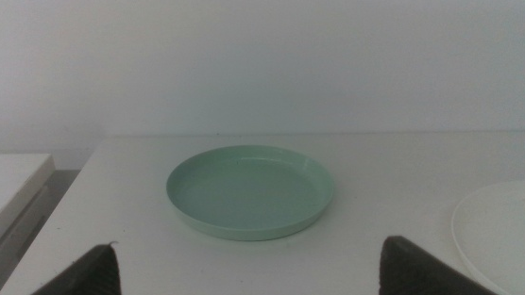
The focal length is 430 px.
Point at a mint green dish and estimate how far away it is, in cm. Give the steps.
Pixel: (250, 192)
Opposite edges: (167, 193), (332, 193)
Apparent span = 332 - 167 = 165 px
Real span ≈ 17.8 cm
Depth = focal length × real span / apparent span = 430 × 17.8 / 165 = 46.4 cm
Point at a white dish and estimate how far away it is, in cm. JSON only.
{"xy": [500, 242], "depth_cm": 39.4}
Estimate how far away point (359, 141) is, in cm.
60.4
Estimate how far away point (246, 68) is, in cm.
58.9
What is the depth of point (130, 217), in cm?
44.8
